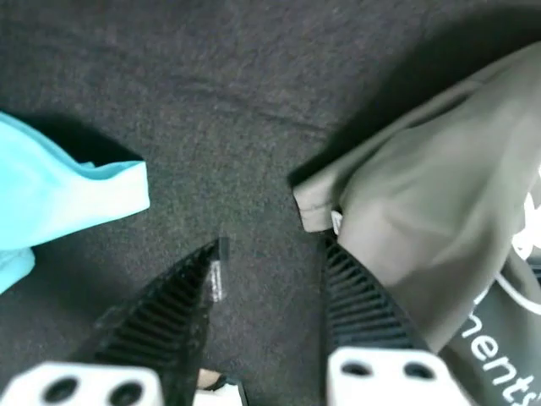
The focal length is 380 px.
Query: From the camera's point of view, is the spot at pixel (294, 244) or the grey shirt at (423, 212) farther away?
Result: the spot at pixel (294, 244)
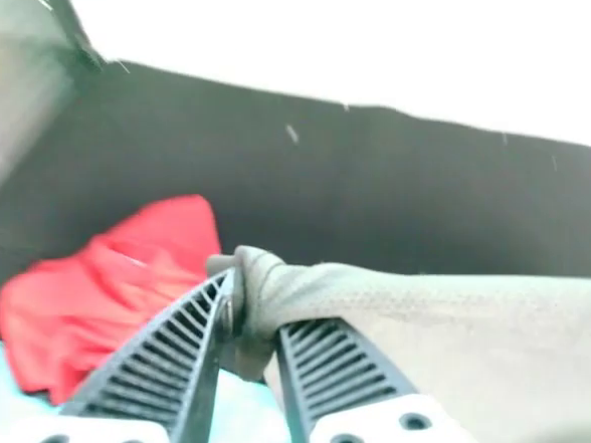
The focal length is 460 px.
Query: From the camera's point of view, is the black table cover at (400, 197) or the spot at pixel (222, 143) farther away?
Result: the spot at pixel (222, 143)
